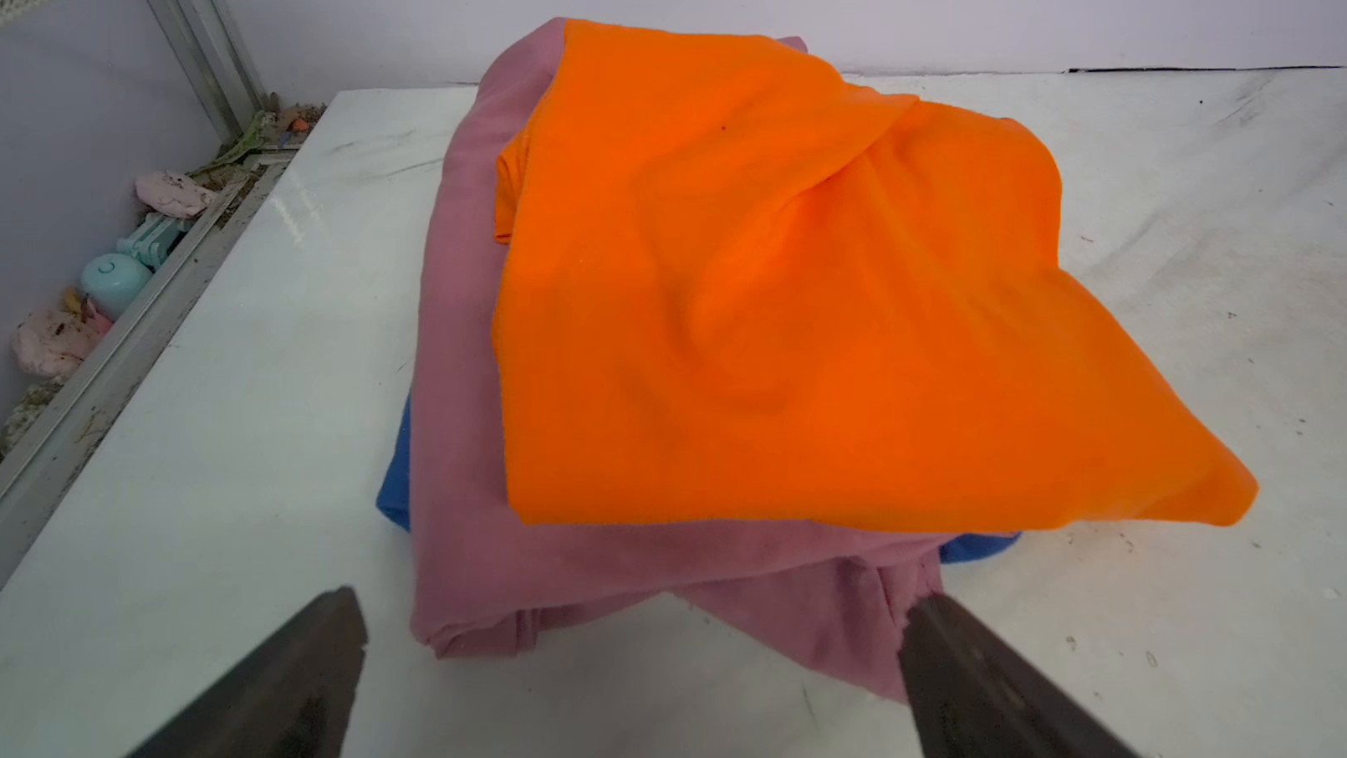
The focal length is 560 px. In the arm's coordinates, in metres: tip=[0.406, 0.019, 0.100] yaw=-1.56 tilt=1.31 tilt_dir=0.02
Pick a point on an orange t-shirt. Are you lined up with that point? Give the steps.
Orange t-shirt: pixel (795, 329)
Going straight down, the gripper lands at: (647, 753)
Offset right in the image ≈ 0.038 m
Offset up in the image ≈ 0.063 m
Image right, in the arm's axes = (cos(yaw), sin(yaw)) = (cos(-1.56), sin(-1.56)) = (0.011, -1.000)
Image up, in the arm's axes = (-sin(yaw), cos(yaw)) = (1.000, 0.011)
Move = offset right * image right + offset up * image up = 0.038 * (0.011, -1.000) + 0.063 * (1.000, 0.011) = (0.063, -0.037) m
New position = tip + move = (0.406, 0.019) + (0.063, -0.037) = (0.469, -0.018) m
Distance to move = sqrt(0.063^2 + (-0.037)^2) = 0.073 m
Lined up (within 0.02 m)? 0.073 >= 0.02, so no
